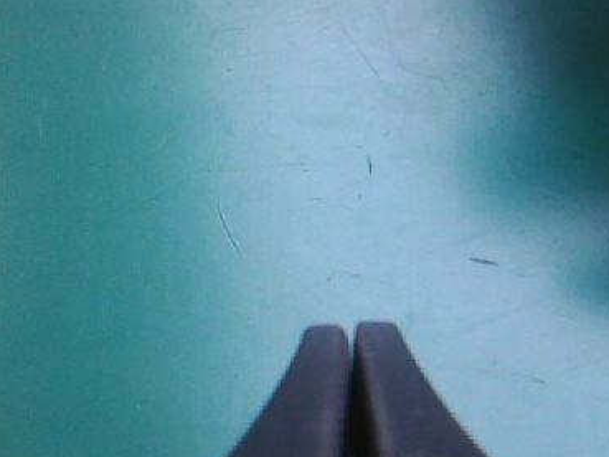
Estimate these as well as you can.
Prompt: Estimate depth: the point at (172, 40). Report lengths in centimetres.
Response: About 31.1 centimetres.

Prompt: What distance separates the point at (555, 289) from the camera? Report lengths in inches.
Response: About 10.7 inches.

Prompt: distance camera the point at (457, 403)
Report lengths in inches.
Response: About 10.1 inches.

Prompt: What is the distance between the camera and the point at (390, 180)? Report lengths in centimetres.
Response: About 28.9 centimetres.

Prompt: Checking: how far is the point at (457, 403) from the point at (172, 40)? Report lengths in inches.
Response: About 6.7 inches.

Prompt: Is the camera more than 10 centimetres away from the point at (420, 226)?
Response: Yes.

